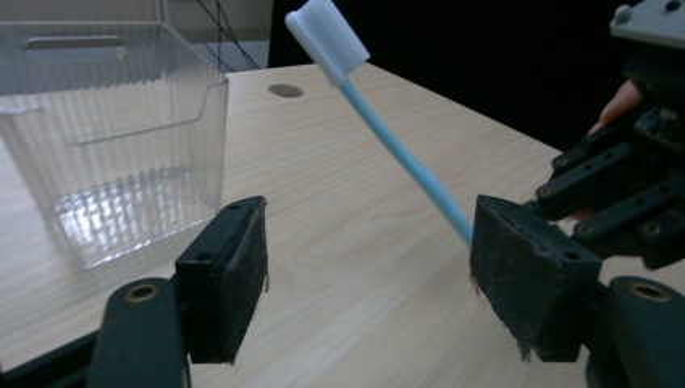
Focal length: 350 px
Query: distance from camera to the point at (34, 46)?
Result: About 206 millimeters.
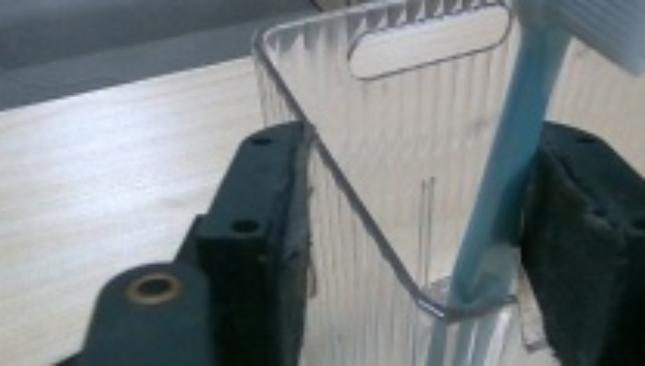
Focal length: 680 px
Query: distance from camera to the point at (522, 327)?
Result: About 98 millimeters.
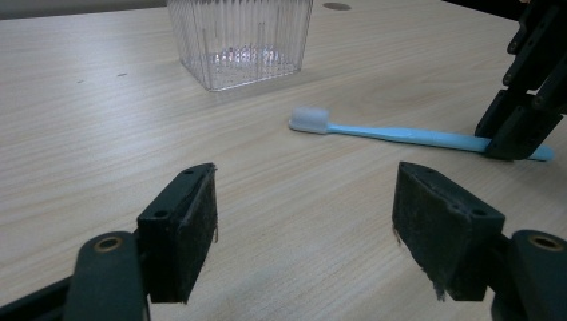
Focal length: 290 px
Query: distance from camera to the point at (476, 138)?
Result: About 204 millimeters.
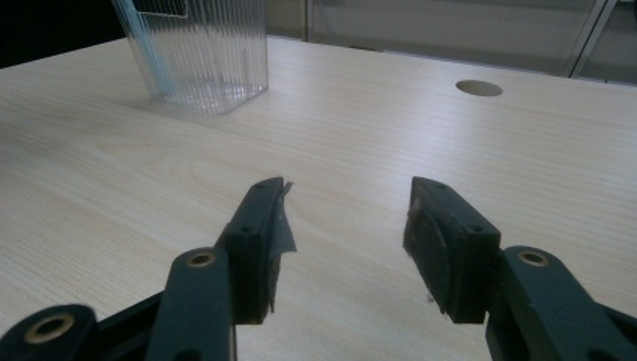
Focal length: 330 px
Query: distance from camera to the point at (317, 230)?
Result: About 189 millimeters.
